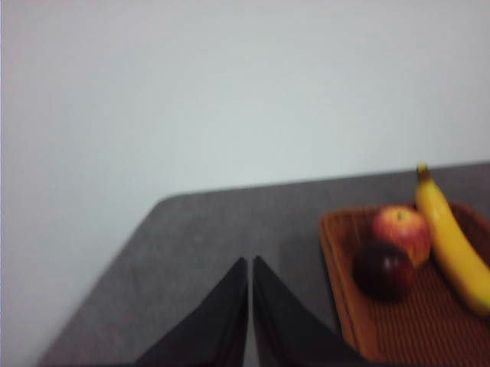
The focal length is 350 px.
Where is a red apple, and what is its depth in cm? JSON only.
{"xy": [399, 225], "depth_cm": 40.4}
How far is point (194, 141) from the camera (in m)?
0.74
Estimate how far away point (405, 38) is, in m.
0.65
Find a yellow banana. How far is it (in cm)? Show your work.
Pixel: (462, 264)
Endpoints: (434, 252), (463, 234)
Apparent size = √((463 − 434)² + (252 − 234)²) = 34 px
True size ≈ 3.8 cm
Depth = focal length × true size / apparent size = 350 × 3.8 / 34 = 39.1 cm
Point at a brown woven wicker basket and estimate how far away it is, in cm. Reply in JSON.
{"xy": [429, 328], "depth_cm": 34.5}
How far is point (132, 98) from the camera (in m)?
0.71
